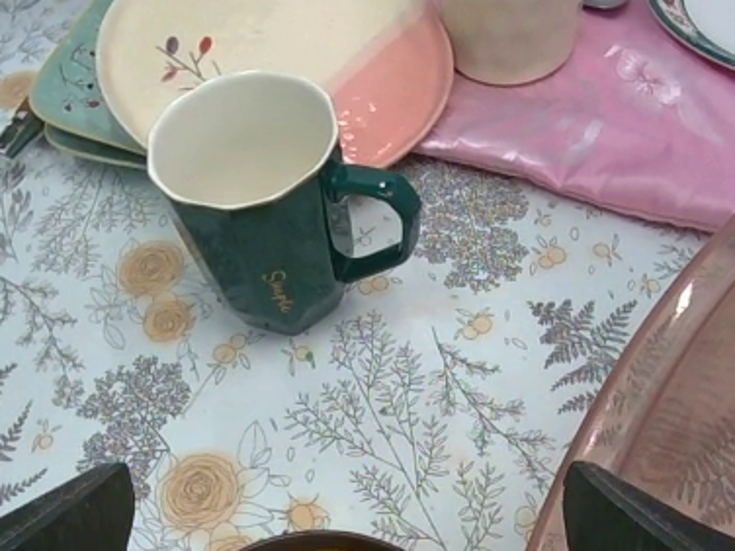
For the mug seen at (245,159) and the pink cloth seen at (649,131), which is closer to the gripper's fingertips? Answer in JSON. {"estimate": "mug"}
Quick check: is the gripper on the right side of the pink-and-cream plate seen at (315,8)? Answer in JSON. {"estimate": true}
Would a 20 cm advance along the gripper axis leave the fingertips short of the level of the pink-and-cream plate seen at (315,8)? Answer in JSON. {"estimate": true}
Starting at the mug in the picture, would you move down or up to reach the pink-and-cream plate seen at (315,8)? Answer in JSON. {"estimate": "up"}
